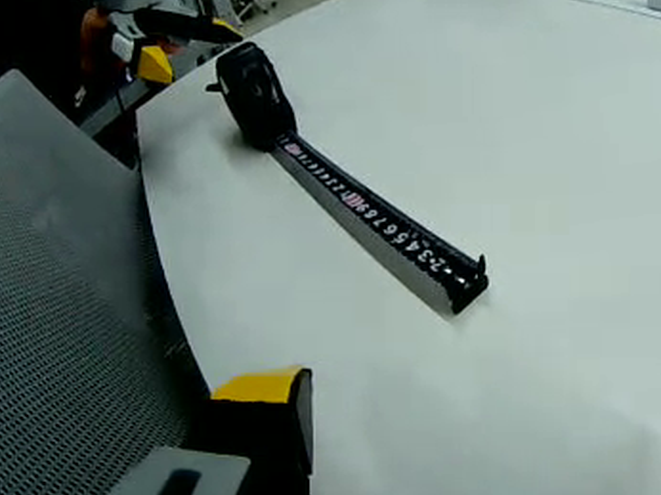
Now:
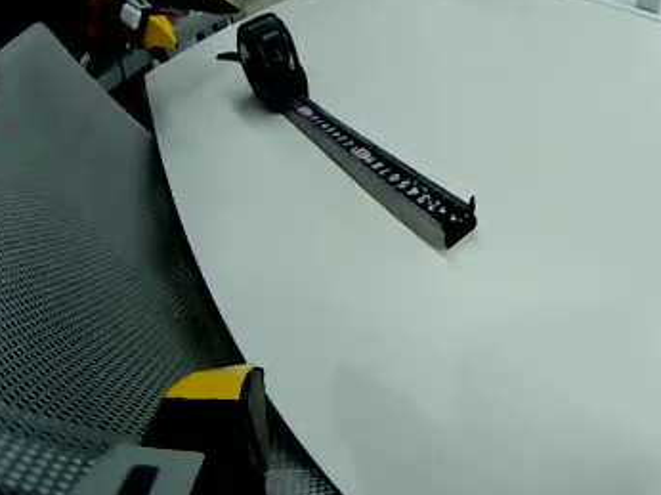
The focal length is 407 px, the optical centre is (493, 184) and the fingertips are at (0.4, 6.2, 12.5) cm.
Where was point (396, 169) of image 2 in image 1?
[392, 218]
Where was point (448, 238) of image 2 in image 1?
[455, 305]
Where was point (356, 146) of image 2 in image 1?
[347, 190]
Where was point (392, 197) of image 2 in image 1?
[389, 254]
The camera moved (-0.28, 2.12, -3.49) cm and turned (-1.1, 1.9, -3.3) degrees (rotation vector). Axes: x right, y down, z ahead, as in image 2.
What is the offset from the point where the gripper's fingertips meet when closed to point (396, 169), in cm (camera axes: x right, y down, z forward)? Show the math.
In image 1: (392, 218)
Lens distortion: small
With the camera's turn undone = (392, 218) rotated by (1.1, -1.9, 3.3) degrees = (376, 204)
Disparity in y = 204 - 169 = 35 px
Pixels from centre = 204 - 184 = 20 px
Depth = (focal length * move down - pixels from centre * move ahead) / disparity = (407 * 2.12 - 20 * (-3.49)) / 35 = (862.84 - (-69.8)) / 35 = 932.64 / 35 = 26.6 cm
Right of the camera = (x - centre x) * depth / focal length = (396 - 493) * 26.6 / 407 = -6.3 cm
Down from the camera = (y - centre y) * depth / focal length = (169 - 184) * 26.6 / 407 = -1.0 cm
Offset = (right, down, depth) - fingertips = (-6.3, -1.0, 26.6) - (0.4, 6.2, 12.5) = (-6.7, -7.2, 14.1) cm
Would closing now pinch that exact spot? no
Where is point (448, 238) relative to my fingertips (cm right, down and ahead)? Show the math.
In image 1: (455, 305)
Lens distortion: small
With the camera's turn undone = (455, 305) rotated by (1.1, -1.9, 3.3) degrees = (435, 294)
Disparity in y = 294 - 238 = 56 px
Pixels from centre = 294 - 184 = 110 px
Depth = (focal length * move down - pixels from centre * move ahead) / disparity = (407 * 2.12 - 110 * (-3.49)) / 56 = (862.84 - (-383.9)) / 56 = 1246.74 / 56 = 22.3 cm
Right of the camera = (x - centre x) * depth / focal length = (448 - 493) * 22.3 / 407 = -2.5 cm
Down from the camera = (y - centre y) * depth / focal length = (238 - 184) * 22.3 / 407 = 3.0 cm
Offset = (right, down, depth) - fingertips = (-2.5, 3.0, 22.3) - (0.4, 6.2, 12.5) = (-2.9, -3.2, 9.8) cm
Would closing now pinch that exact spot? no
